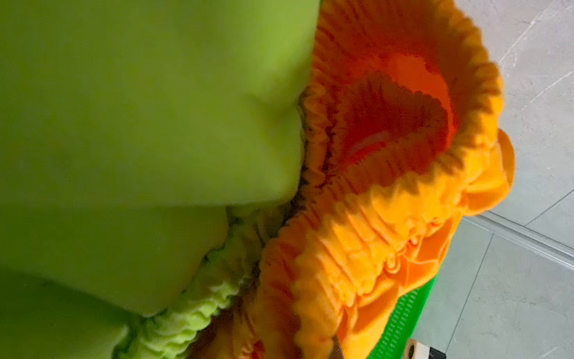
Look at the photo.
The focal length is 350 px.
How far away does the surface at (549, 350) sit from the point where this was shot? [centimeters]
About 72.0 centimeters.

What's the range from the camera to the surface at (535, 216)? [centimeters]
About 66.2 centimeters.

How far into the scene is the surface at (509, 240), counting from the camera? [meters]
About 0.796 meters.

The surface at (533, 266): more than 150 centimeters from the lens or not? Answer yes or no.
No.

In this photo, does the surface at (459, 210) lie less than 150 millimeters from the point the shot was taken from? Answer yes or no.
Yes.

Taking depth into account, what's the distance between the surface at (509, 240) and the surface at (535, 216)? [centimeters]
About 15.2 centimeters.

